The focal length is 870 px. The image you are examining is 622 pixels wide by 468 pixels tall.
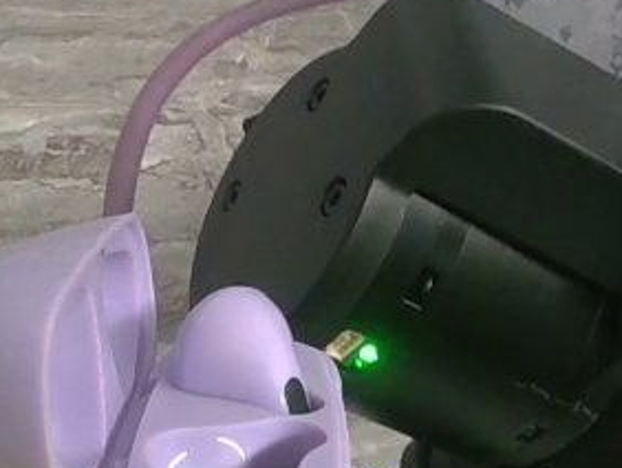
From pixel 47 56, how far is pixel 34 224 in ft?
0.50

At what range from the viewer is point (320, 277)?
0.398 feet

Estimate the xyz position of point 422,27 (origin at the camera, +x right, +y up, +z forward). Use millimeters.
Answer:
(16, 31, 130)

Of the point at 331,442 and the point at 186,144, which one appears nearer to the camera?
the point at 331,442

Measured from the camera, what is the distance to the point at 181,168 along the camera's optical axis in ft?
1.62

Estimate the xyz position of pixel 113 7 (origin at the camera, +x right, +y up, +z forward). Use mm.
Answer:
(-140, 160, 598)

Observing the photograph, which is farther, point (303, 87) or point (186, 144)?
point (186, 144)

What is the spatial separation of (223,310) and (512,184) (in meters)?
0.06

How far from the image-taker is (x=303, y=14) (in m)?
0.68

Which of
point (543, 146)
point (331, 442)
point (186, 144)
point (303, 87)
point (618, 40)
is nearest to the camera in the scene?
point (331, 442)

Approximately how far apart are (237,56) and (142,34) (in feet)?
0.22

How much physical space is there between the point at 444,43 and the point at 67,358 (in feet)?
0.27

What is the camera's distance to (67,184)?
17.88 inches

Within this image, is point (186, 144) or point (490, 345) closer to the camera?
point (490, 345)

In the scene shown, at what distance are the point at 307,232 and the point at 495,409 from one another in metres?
0.04

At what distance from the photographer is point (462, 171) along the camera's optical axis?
0.12 metres

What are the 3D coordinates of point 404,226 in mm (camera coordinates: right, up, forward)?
(12, 1, 121)

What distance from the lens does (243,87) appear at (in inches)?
22.70

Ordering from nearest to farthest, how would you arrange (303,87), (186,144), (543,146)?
1. (543,146)
2. (303,87)
3. (186,144)

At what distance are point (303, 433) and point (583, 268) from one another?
0.226 feet

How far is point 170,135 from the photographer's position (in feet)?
1.69

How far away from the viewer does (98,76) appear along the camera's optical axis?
0.53 m

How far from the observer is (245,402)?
0.241 feet
